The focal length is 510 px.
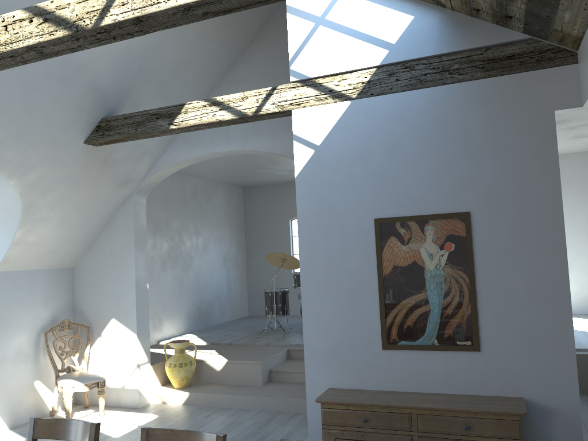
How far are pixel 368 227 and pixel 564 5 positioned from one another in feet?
6.60

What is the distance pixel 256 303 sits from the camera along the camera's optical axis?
11.6 metres

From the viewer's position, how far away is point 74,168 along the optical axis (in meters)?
5.50

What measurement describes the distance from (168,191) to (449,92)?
243 inches

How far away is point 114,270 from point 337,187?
3721 millimetres

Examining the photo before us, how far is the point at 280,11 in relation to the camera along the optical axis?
594 cm

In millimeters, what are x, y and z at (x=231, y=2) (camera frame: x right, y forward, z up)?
(-312, 2550, 1091)

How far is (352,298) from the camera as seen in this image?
417 centimetres

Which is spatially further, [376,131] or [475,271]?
[376,131]

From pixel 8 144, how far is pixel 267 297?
5.21 metres

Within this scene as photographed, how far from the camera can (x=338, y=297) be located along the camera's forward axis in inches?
166

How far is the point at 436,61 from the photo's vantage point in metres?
4.03

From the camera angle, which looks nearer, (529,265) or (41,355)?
(529,265)

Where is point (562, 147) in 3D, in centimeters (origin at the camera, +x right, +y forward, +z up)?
(462, 876, 126)

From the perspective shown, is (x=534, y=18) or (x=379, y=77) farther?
(x=379, y=77)

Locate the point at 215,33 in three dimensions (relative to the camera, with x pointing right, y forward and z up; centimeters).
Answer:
(-85, 551, 202)

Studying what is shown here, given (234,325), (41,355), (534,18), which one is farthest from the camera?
(234,325)

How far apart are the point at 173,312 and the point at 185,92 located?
445cm

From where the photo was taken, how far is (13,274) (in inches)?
238

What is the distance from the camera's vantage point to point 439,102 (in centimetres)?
399

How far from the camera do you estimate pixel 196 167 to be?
29.4 ft

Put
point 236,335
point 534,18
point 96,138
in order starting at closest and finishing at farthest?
point 534,18 → point 96,138 → point 236,335

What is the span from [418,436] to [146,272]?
4.31 meters
